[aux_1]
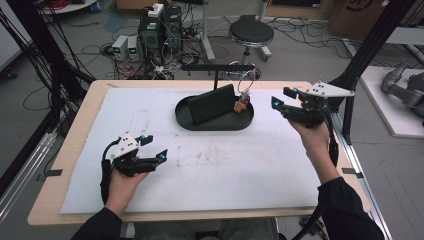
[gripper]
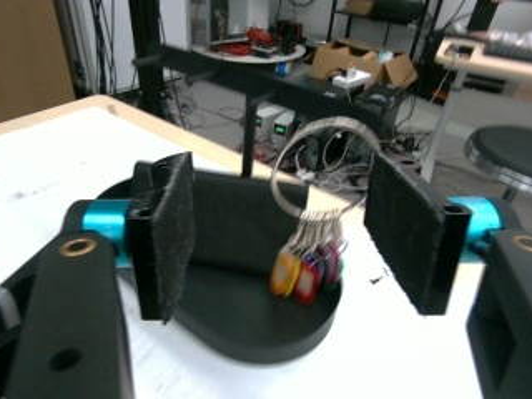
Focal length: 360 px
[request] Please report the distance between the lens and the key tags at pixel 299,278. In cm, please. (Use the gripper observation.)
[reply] approx. 33.9 cm
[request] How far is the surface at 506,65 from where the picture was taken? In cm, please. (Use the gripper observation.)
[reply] approx. 116.5 cm
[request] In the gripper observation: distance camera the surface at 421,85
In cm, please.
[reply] approx. 263.7 cm
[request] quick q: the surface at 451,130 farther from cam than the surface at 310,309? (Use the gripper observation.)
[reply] yes
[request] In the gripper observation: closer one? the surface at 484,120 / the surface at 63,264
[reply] the surface at 63,264
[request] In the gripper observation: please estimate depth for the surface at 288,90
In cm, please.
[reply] approx. 30.1 cm
